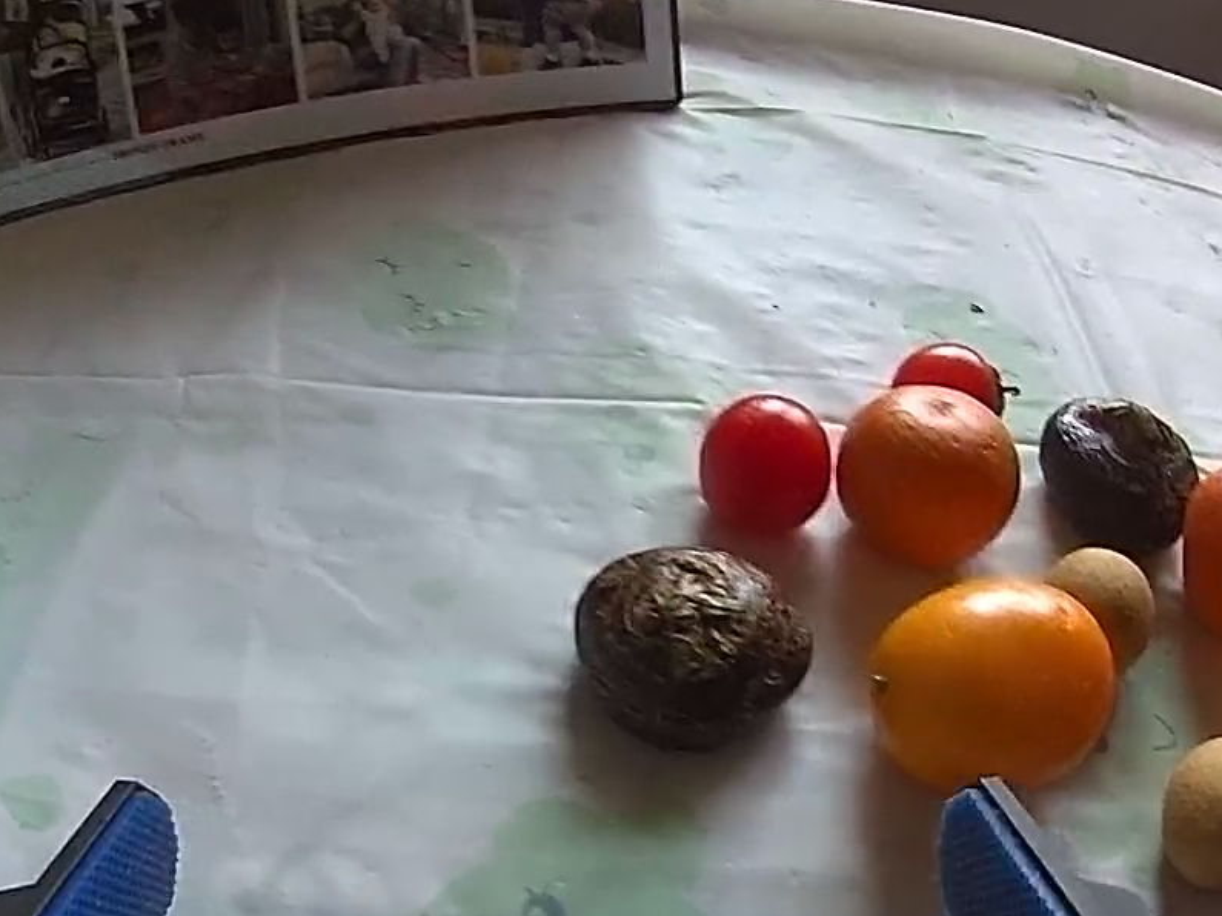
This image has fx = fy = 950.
After the wrist spins the camera half a turn around its viewing axis, where would the orange @ (x=990, y=673) be relative to the dark wrinkled fruit @ (x=692, y=646): right or left?

Left

If the orange @ (x=990, y=673) were shoved to the left across the picture, would it head toward the middle or the edge?

The middle

